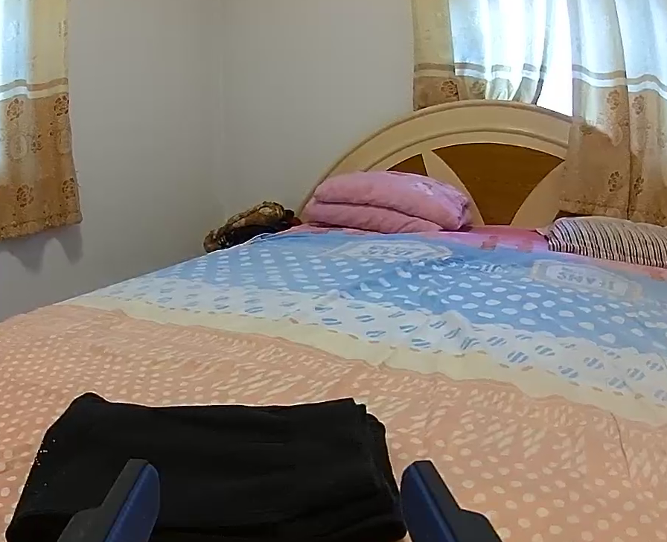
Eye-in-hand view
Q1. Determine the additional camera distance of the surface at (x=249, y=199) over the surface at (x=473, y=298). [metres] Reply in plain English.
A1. The front-to-back separation from the surface at (x=473, y=298) back to the surface at (x=249, y=199) is 1.60 m.

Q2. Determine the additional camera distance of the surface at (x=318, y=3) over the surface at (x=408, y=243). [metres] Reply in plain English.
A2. The front-to-back separation from the surface at (x=408, y=243) back to the surface at (x=318, y=3) is 0.69 m.

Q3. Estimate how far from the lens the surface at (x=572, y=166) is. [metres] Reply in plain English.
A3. Along the camera's viewing axis, the surface at (x=572, y=166) is 1.65 m out.

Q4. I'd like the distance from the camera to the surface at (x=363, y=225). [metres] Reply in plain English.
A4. The depth of the surface at (x=363, y=225) is 1.68 m.

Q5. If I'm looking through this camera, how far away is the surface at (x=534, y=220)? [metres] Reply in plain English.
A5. The surface at (x=534, y=220) is at a depth of 1.80 m.

